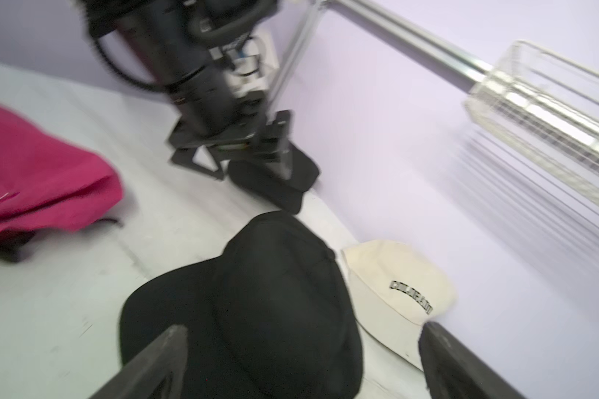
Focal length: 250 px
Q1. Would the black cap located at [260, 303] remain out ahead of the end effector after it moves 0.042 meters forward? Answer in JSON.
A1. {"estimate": true}

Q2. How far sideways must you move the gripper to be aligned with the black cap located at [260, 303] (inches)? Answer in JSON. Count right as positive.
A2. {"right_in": -1.5}

